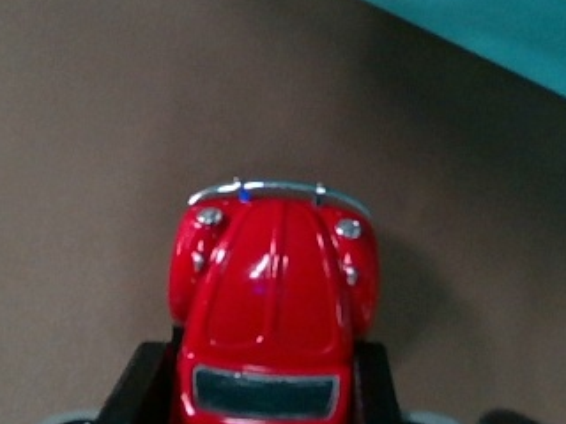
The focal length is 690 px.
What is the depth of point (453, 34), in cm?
15.9
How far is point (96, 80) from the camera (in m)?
0.168
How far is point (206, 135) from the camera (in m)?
0.170
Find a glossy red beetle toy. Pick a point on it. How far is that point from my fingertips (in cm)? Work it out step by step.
Where the fingertips would meet: pixel (263, 380), depth ≈ 16.4 cm
Glossy red beetle toy: pixel (275, 262), depth ≈ 14.6 cm
Ahead = object depth − fingertip depth = 14.6 − 16.4 = -1.8 cm
Right of the fingertips ≈ 0.4 cm
Down from the fingertips ≈ -3.2 cm
Total distance = √(ahead² + right² + down²) = √((-1.8)² + 0.4² + (-3.2)²) = 3.7 cm
